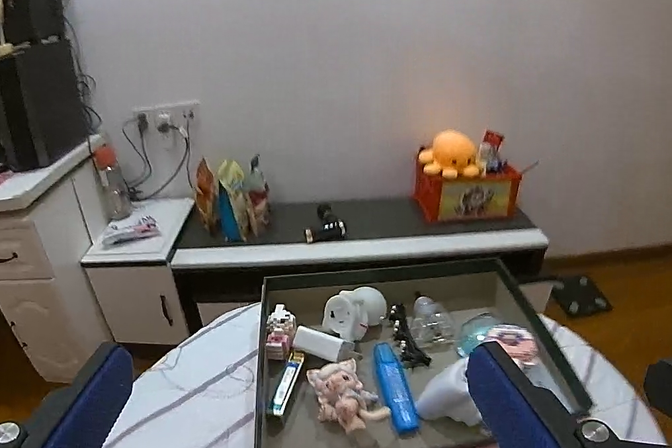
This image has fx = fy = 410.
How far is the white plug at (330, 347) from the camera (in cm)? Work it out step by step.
Actual span ≈ 5.8 cm
Endpoints: (294, 335), (351, 355)
Apparent span = sqrt((351 - 294)^2 + (355 - 335)^2) = 60 px
Depth = focal length * actual span / apparent span = 410 * 5.8 / 60 = 39.6 cm
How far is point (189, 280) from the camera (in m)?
1.193
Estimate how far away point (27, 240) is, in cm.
92.3
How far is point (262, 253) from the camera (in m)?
1.175
